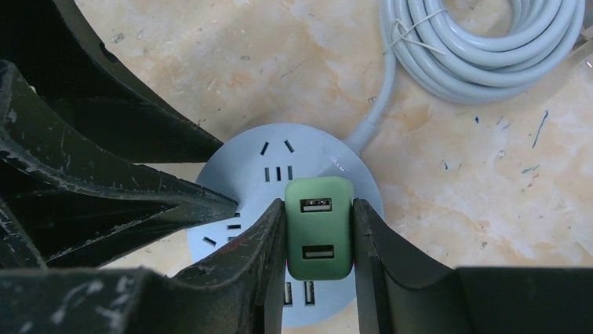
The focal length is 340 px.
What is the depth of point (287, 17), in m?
0.213
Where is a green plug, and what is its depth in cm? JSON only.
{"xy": [317, 196], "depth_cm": 13.2}
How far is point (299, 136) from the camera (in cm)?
18.2
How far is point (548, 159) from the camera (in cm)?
20.6
